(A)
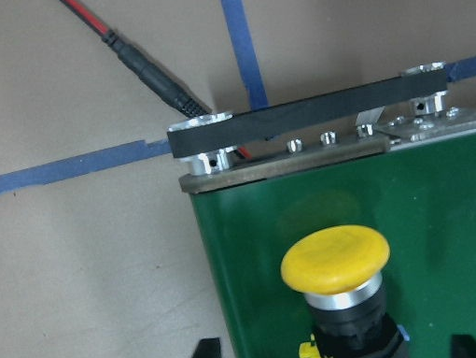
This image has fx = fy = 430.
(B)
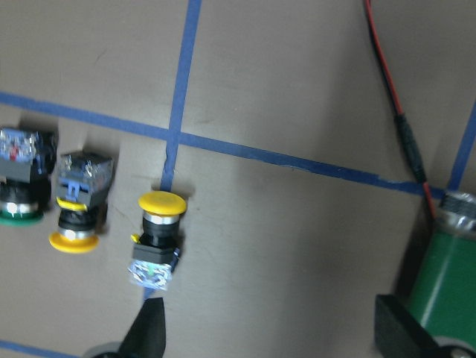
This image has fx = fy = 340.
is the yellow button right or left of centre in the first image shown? right
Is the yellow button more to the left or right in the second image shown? left
